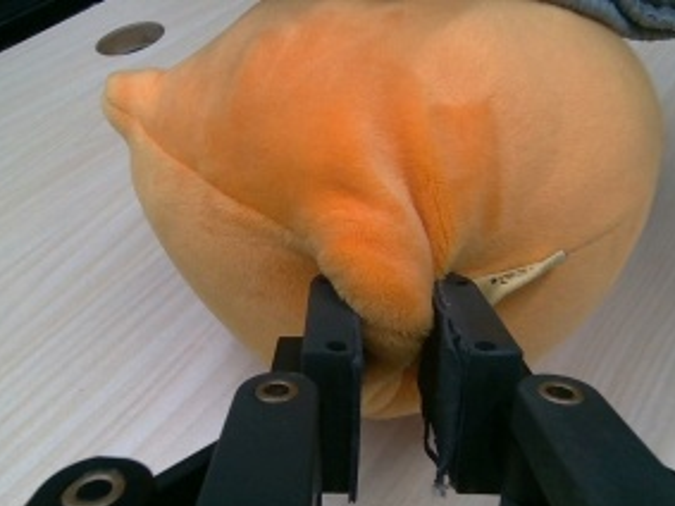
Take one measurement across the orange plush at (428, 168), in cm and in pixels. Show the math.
Physical size ≈ 11.8 cm
Edge pixels: (183, 272), (646, 76)
Size in the image = √((646 − 183)² + (272 − 76)²) = 503 px
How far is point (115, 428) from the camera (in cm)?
17.0
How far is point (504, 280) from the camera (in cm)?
10.1
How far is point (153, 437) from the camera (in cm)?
16.6
